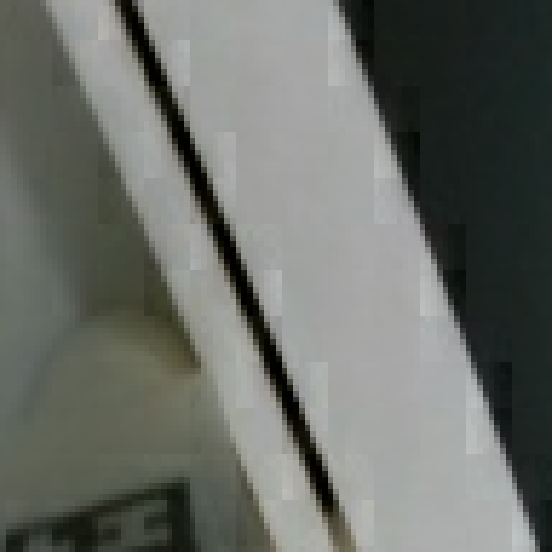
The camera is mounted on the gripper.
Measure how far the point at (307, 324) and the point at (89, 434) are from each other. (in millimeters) 29 mm
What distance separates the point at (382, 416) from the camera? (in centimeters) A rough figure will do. 12 cm
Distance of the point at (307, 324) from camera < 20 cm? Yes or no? yes
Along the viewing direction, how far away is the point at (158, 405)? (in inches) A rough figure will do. 5 in
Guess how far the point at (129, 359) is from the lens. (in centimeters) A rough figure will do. 13 cm
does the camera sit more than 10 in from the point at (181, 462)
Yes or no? no
